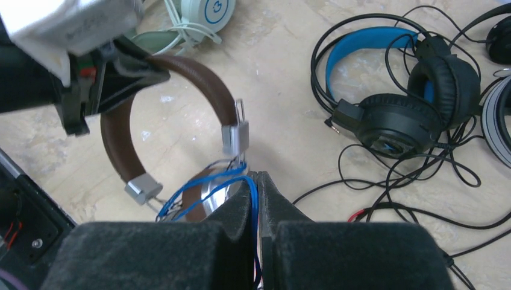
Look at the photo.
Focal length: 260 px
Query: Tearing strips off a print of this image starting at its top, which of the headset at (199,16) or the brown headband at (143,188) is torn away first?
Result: the headset
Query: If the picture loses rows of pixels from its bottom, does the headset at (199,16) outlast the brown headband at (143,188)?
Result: yes
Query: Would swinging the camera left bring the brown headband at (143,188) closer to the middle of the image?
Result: yes
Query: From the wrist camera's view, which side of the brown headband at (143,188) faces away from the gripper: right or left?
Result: left
